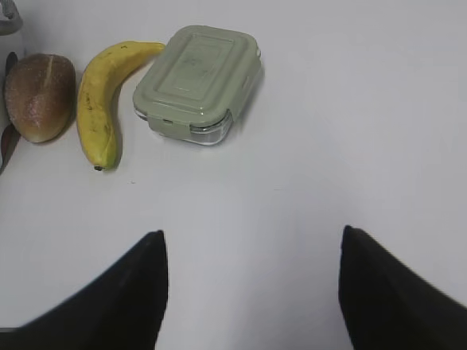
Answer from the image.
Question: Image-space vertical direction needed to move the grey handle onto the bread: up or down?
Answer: down

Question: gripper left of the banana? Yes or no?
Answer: No

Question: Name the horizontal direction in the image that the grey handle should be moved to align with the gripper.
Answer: right

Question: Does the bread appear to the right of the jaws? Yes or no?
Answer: No

